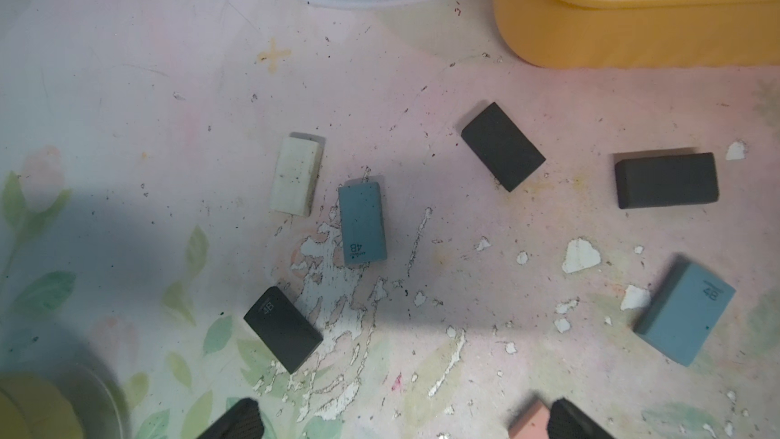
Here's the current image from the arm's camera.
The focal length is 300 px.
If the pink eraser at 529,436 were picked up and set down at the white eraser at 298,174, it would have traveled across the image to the left.
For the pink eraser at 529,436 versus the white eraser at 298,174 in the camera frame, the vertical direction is down.
